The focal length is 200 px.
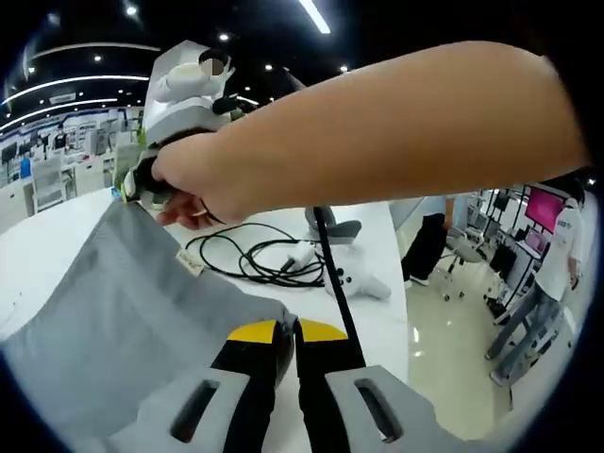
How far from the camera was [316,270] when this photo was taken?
1.324 feet

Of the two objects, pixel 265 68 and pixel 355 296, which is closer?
pixel 355 296

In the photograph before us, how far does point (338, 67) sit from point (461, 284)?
4188 mm

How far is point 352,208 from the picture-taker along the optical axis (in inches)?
37.61

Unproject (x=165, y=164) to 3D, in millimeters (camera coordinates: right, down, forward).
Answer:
(-94, -47, 117)

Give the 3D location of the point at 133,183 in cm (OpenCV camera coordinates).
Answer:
(-15.5, -4.5, 14.1)

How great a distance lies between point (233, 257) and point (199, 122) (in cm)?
31.6

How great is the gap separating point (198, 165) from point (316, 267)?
35.0cm

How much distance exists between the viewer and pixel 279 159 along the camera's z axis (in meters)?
0.081

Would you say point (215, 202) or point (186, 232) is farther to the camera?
point (186, 232)

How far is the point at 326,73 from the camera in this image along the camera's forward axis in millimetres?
3091

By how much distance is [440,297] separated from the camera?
1676 millimetres

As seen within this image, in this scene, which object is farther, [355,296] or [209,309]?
[355,296]

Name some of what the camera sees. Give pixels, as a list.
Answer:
- white table [48, 245]
- black cable [255, 255]
- grey towel [123, 321]

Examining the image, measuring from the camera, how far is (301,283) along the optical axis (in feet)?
1.196

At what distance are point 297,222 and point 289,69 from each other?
4.038 m

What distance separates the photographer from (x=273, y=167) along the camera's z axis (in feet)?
0.277

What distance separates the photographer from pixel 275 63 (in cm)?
291.7
